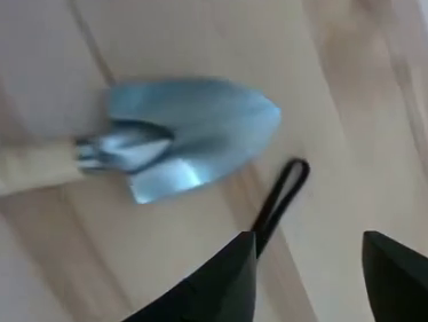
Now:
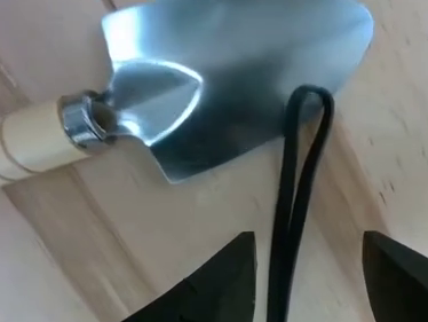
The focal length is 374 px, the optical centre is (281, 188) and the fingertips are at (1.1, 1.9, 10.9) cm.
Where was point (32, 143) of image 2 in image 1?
[45, 165]
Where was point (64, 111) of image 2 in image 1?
[76, 145]
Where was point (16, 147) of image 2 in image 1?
[31, 167]
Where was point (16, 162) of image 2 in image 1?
[28, 177]
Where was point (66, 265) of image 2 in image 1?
[45, 269]
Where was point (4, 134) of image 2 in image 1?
[21, 157]
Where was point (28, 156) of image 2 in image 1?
[39, 174]
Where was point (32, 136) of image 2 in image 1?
[46, 161]
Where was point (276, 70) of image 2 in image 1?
[223, 131]
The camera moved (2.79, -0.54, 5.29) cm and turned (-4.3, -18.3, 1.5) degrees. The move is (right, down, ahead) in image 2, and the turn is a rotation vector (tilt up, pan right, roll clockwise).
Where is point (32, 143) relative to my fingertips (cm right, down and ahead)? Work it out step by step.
Same point in image 1: (45, 165)
Lens distortion: small
Without the rotation = (45, 165) rotated by (4.3, 18.3, -1.5) degrees = (186, 145)
Parallax in x = 186 - 32 = 154 px
Pixels from centre = 186 - 281 = -95 px
Depth = (focal length * move right - pixels from centre * move ahead) / parallax = (374 * 2.79 - (-95) * 5.29) / 154 = (1043.46 - (-502.55)) / 154 = 1546.01 / 154 = 10.0 cm
Right of the camera = (x - centre x) * depth / focal length = (32 - 281) * 10.0 / 374 = -6.7 cm
Down from the camera = (y - centre y) * depth / focal length = (143 - 188) * 10.0 / 374 = -1.2 cm
Offset = (right, down, depth) - fingertips = (-6.7, -1.2, 10.0) - (1.1, 1.9, 10.9) = (-7.8, -3.1, -0.9) cm
Between the fingers? no
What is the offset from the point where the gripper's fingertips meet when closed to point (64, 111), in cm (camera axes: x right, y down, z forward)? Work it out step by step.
Same point in image 1: (76, 145)
Lens distortion: small
Without the rotation = (76, 145) rotated by (4.3, 18.3, -1.5) degrees = (210, 126)
Parallax in x = 210 - 64 = 146 px
Pixels from centre = 210 - 281 = -71 px
Depth = (focal length * move right - pixels from centre * move ahead) / parallax = (374 * 2.79 - (-71) * 5.29) / 146 = (1043.46 - (-375.59)) / 146 = 1419.05 / 146 = 9.7 cm
Right of the camera = (x - centre x) * depth / focal length = (64 - 281) * 9.7 / 374 = -5.6 cm
Down from the camera = (y - centre y) * depth / focal length = (111 - 188) * 9.7 / 374 = -2.0 cm
Offset = (right, down, depth) - fingertips = (-5.6, -2.0, 9.7) - (1.1, 1.9, 10.9) = (-6.7, -3.9, -1.2) cm
Between the fingers? no
